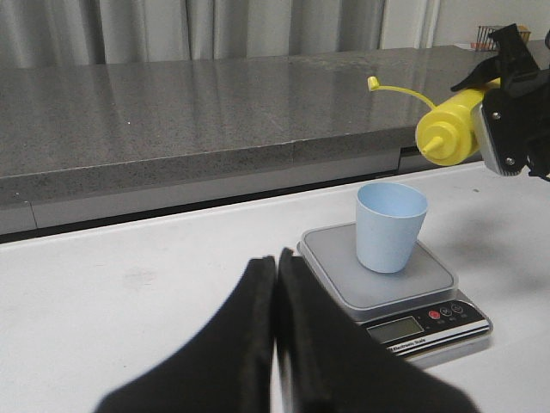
Q: Is the cup closer to the image's right edge than to its left edge?
A: yes
Q: Which side, left or right, should the arm veer to avoid clipping the cup?
A: left
